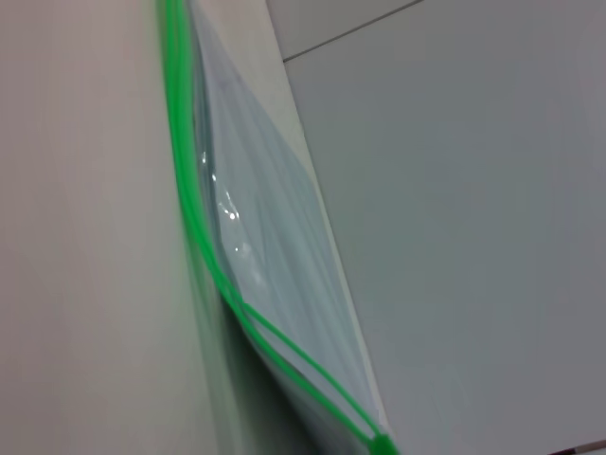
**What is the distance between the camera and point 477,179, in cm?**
I'd estimate 46 cm.

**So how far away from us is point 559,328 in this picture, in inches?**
16 in from the camera.

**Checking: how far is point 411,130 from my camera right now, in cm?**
Around 49 cm.

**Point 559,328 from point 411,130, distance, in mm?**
Somewhere around 197 mm.

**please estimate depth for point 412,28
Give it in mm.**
Maybe 520 mm.

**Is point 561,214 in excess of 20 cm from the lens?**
Yep

